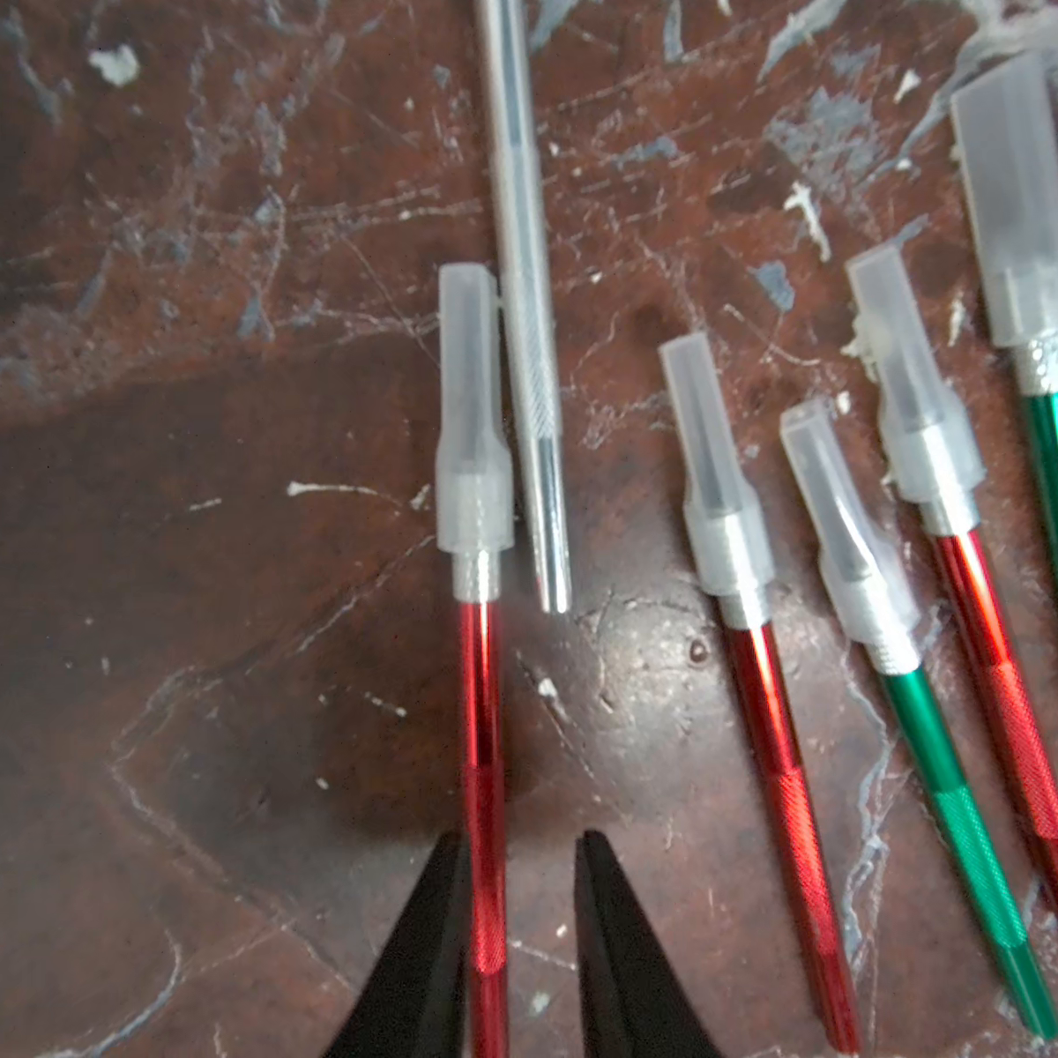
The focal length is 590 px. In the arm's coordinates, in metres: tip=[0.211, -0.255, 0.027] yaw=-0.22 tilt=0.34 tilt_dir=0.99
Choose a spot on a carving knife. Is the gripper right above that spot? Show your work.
Carving knife: pixel (480, 733)
Going straight down, the gripper lands at: (512, 805)
Offset right in the picture: about -0.006 m
Offset up in the picture: about 0.015 m
Picture right, in the arm's axes = (cos(yaw), sin(yaw)) = (cos(-0.22), sin(-0.22)) = (0.976, -0.218)
Picture up, in the arm's axes = (-sin(yaw), cos(yaw)) = (0.218, 0.976)
Move = offset right * picture right + offset up * picture up = -0.006 * (0.976, -0.218) + 0.015 * (0.218, 0.976) = (-0.003, 0.016) m
Goal = tip + move = (0.211, -0.255) + (-0.003, 0.016) = (0.208, -0.239) m
Length of the move = sqrt((-0.003)^2 + 0.016^2) = 0.016 m
Lined up (within 0.02 m)? 0.016 < 0.02, so yes
